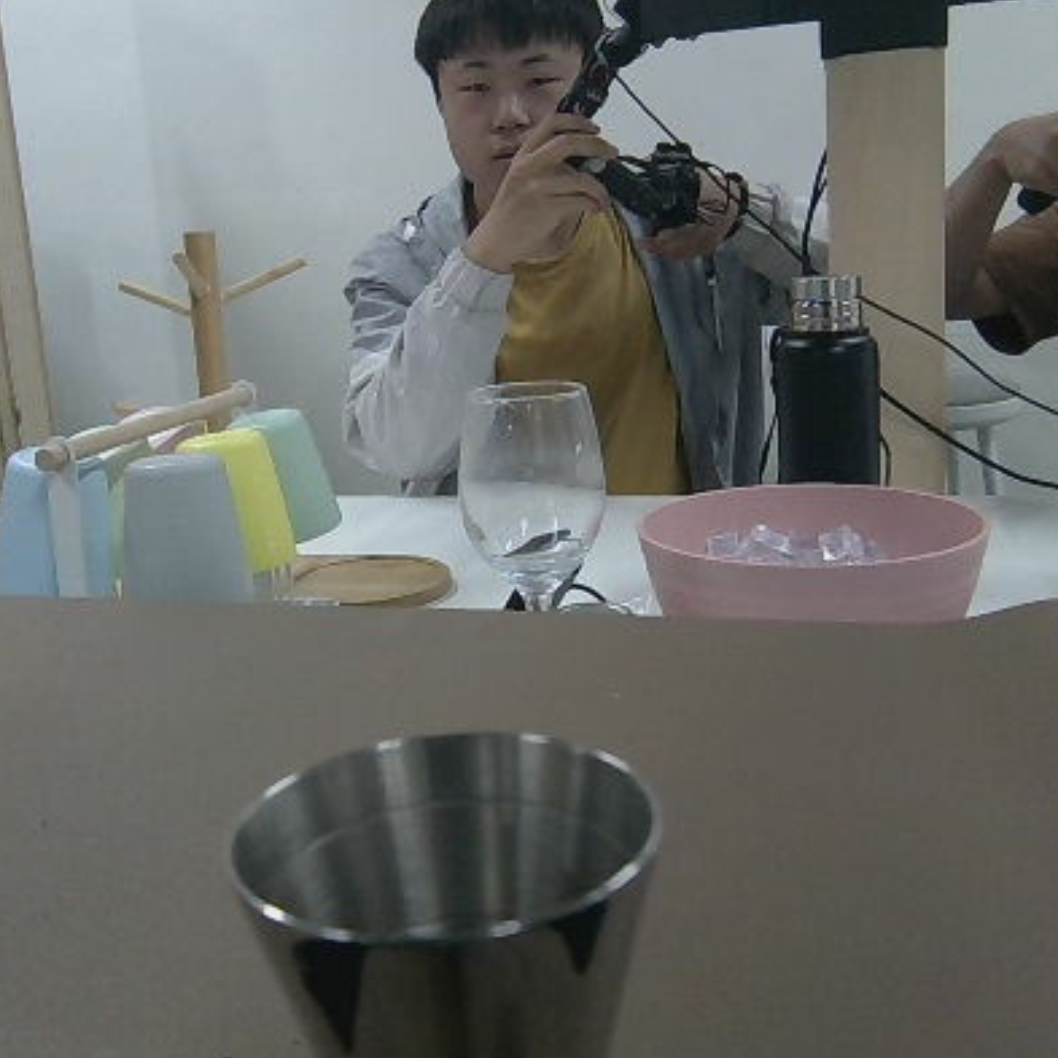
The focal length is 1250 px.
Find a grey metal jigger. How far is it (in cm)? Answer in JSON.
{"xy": [442, 887], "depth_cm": 15.7}
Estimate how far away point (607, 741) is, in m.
0.433
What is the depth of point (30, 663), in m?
0.558
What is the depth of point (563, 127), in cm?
110.0
